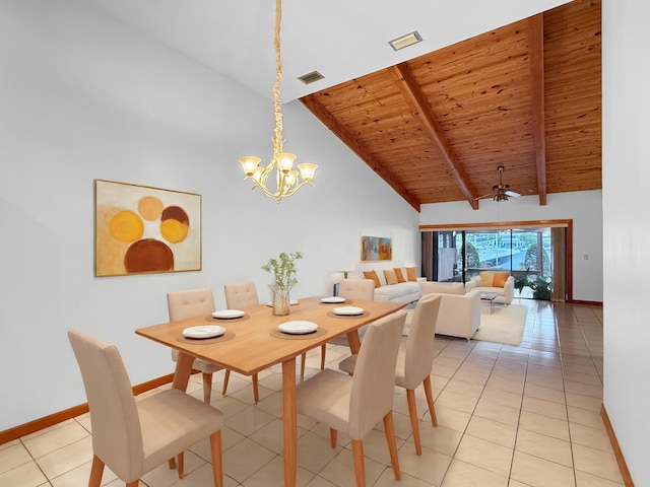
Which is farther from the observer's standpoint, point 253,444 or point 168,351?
point 168,351

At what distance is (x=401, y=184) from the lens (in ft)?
27.0

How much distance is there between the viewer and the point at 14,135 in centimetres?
225

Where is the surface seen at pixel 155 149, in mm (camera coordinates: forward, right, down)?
(3045, -1602, -890)

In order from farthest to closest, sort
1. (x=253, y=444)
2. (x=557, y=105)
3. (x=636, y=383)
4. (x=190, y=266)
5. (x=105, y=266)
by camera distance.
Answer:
(x=557, y=105), (x=190, y=266), (x=105, y=266), (x=253, y=444), (x=636, y=383)

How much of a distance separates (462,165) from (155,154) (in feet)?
19.4

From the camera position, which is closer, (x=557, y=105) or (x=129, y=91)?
(x=129, y=91)

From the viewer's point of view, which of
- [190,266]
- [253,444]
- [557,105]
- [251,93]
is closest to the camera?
[253,444]

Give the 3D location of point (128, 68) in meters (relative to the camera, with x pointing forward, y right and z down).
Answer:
(2.86, -1.75, -1.56)

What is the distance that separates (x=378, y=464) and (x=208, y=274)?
7.98 feet

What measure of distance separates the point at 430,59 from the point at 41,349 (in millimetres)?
5027

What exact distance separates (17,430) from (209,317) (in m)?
1.49

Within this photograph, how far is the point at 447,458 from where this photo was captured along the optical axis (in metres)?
1.96

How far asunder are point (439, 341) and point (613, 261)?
2666 millimetres

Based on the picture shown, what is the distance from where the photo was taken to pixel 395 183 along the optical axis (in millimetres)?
8000

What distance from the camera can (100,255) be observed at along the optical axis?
2.65 m

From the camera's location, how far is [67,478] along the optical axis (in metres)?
1.81

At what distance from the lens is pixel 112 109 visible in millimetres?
2742

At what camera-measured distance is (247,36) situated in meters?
2.98

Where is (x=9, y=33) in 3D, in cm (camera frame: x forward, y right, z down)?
(223, -219, -146)

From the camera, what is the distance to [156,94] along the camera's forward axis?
306 centimetres

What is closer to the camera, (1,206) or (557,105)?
(1,206)

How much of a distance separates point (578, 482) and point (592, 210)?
7528 millimetres
